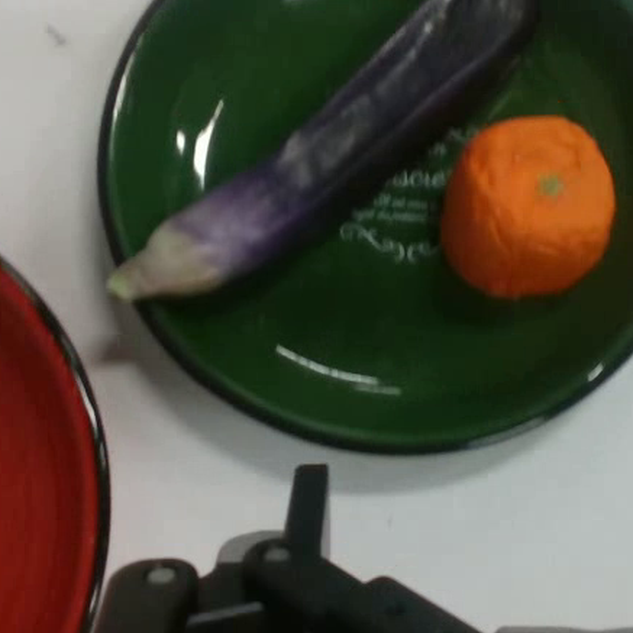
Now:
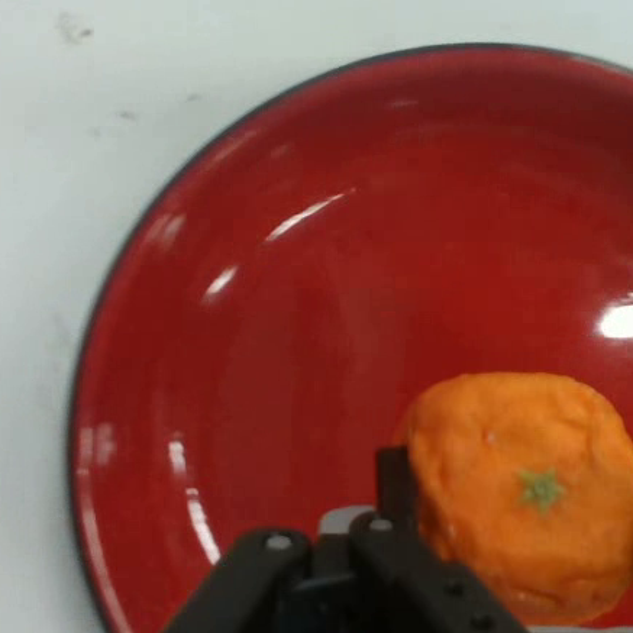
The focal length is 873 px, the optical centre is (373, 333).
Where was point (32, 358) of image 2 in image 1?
out of view
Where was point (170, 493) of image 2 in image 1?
out of view
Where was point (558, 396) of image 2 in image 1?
moved
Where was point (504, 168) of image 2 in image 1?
out of view
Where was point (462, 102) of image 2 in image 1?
out of view
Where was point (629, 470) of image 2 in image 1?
moved
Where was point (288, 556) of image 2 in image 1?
on the gripper
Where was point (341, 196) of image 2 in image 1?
out of view
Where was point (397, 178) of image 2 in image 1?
out of view
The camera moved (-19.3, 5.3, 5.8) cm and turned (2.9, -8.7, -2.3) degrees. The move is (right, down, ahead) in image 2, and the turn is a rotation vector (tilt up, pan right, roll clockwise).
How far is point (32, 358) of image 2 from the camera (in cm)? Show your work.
Match in image 1: out of view, so can't triangulate
Depth by eye ~ 30.6 cm
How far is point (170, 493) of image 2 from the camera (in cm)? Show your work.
Match in image 1: out of view, so can't triangulate
Depth by eye ~ 27.8 cm
